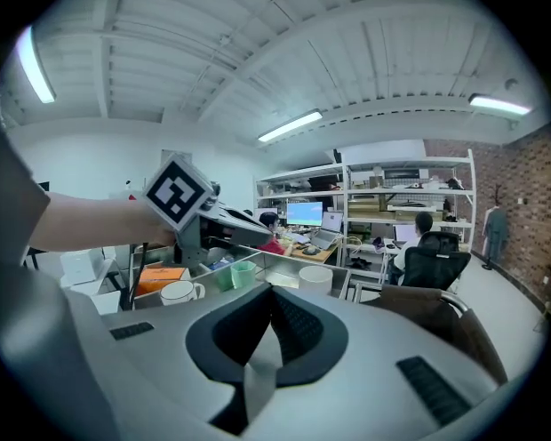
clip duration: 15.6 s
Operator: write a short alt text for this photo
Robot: a fisheye view past a gripper's dark jaws into a workshop-style office with metal shelves and people at desks.
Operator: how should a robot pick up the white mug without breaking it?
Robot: grip it gently by the handle or around the body, and keep it upright while lifting.
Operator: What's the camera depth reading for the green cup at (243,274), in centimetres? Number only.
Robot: 34.3
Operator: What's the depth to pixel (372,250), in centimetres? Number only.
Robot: 172.0
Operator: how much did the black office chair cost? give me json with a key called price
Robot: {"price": "can't tell from the photo"}
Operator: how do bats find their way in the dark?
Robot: most bats make high-pitched calls and listen for the echoes, which is called echolocation.
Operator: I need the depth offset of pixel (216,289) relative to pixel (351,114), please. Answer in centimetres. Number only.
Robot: -132.4
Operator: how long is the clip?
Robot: 15.6 seconds
